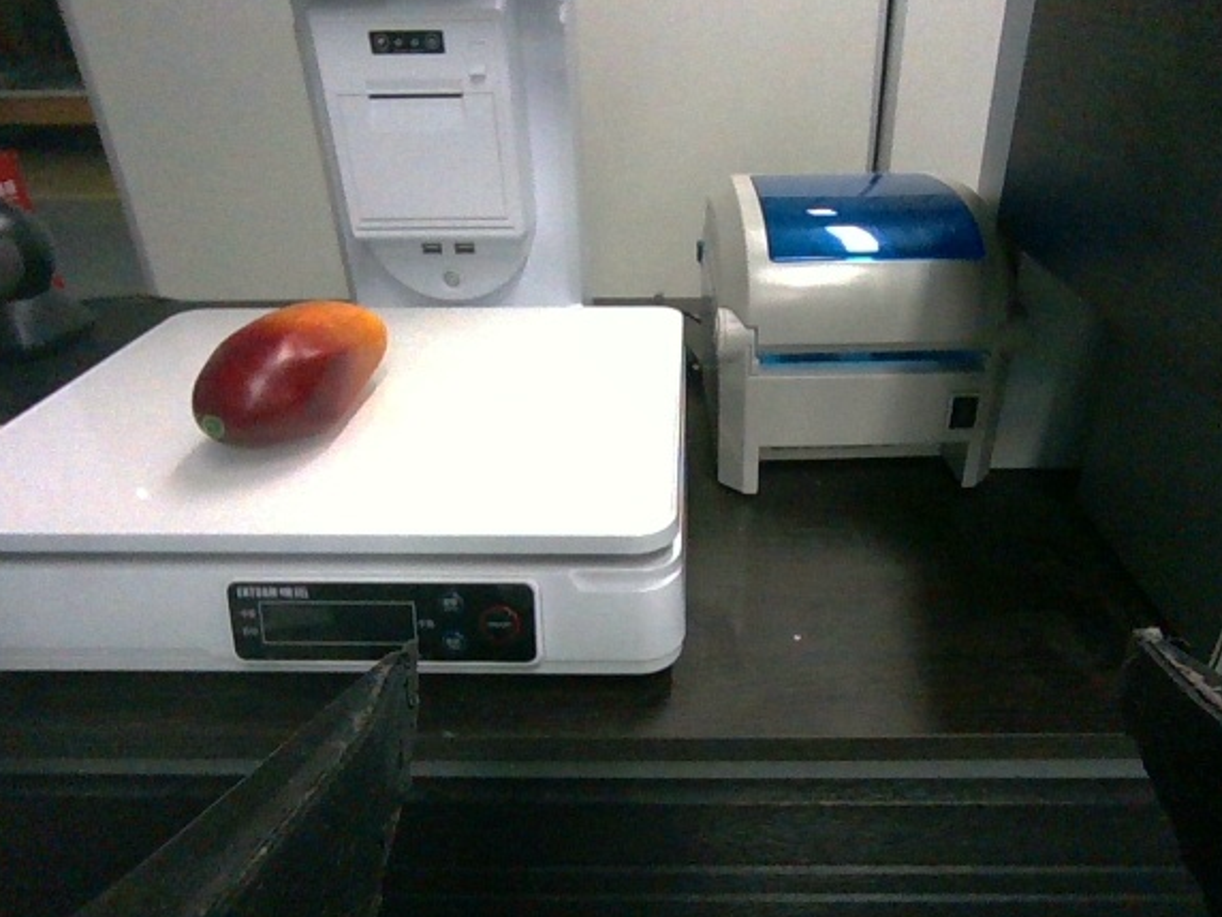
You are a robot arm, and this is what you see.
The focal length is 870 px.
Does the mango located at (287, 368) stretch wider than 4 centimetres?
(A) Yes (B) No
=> (A)
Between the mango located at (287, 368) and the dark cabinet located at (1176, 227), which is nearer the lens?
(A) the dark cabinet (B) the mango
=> (A)
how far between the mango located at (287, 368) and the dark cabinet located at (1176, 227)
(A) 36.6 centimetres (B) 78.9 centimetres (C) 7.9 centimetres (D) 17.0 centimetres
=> (A)
